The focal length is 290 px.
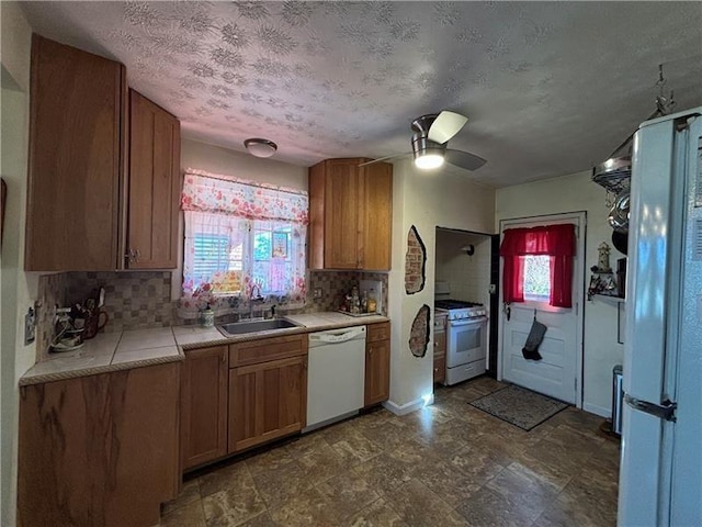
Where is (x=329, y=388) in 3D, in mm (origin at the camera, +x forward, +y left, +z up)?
(2533, 186, -1080)

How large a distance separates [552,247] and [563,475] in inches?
83.4

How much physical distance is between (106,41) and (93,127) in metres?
0.40

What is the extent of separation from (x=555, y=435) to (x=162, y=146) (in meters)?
3.78

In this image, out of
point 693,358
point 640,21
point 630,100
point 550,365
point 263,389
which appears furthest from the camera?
point 550,365

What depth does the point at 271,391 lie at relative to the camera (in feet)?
7.41

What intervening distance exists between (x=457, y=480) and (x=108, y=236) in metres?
2.59

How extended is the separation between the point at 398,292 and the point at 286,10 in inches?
89.6

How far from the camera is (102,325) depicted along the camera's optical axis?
209cm

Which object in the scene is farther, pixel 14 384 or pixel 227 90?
pixel 227 90

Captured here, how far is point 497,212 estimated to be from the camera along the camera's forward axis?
3752mm

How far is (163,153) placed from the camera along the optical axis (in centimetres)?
188

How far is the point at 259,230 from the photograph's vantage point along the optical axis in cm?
274

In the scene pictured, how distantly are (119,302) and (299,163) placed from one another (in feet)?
6.31

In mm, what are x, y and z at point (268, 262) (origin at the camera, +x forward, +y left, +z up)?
(2795, 793, 5)

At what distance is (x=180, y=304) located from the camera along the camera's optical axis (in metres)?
2.36

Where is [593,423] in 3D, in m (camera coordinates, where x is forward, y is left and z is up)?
(2.75, -2.29, -1.50)

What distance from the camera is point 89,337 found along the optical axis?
194 cm

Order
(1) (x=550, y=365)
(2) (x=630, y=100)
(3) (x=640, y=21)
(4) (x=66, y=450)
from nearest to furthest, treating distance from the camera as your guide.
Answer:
(3) (x=640, y=21) < (4) (x=66, y=450) < (2) (x=630, y=100) < (1) (x=550, y=365)

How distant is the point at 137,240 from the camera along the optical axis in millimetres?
1762

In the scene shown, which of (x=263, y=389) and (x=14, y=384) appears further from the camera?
(x=263, y=389)

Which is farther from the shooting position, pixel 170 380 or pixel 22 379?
pixel 170 380

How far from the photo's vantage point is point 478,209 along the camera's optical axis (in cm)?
356
